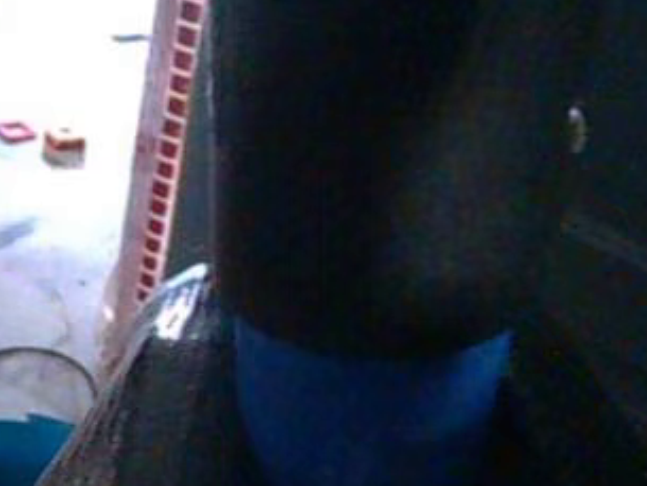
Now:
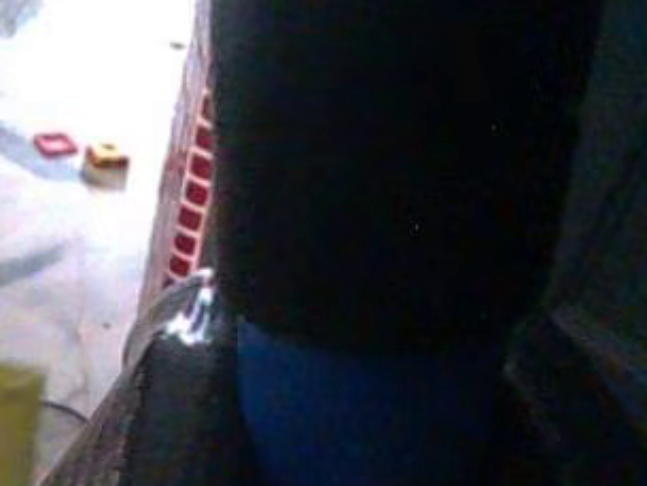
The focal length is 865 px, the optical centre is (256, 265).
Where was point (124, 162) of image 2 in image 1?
[80, 143]
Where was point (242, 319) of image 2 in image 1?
on the gripper
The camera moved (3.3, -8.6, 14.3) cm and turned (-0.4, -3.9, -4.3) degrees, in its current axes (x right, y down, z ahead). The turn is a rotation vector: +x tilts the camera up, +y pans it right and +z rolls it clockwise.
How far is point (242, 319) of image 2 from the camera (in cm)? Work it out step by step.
Match in image 1: it moves with the camera, so can't triangulate
Estimated depth ≈ 6.4 cm
